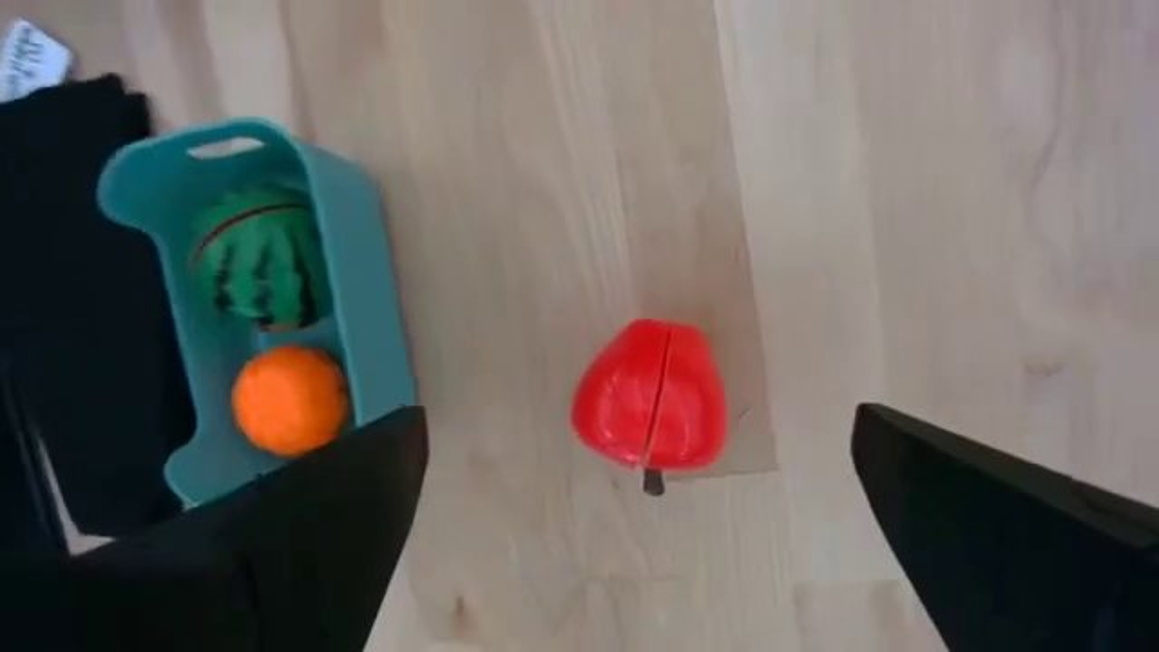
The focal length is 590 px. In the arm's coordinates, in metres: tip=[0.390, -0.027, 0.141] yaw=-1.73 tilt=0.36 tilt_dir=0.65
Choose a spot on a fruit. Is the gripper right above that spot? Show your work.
Fruit: at (651, 399)
Spot straight below the gripper: (690, 346)
Offset right in the picture: about -0.012 m
Offset up in the picture: about -0.018 m
Picture right, in the arm's axes = (cos(yaw), sin(yaw)) = (cos(-1.73), sin(-1.73)) = (-0.159, -0.987)
Picture up, in the arm's axes = (-sin(yaw), cos(yaw)) = (0.987, -0.159)
Move = offset right * picture right + offset up * picture up = -0.012 * (-0.159, -0.987) + (-0.018) * (0.987, -0.159) = (-0.016, 0.015) m
New position = tip + move = (0.390, -0.027) + (-0.016, 0.015) = (0.374, -0.012) m
Length of the move = sqrt((-0.016)^2 + 0.015^2) = 0.022 m
Lined up (within 0.02 m)? 0.022 >= 0.02, so no
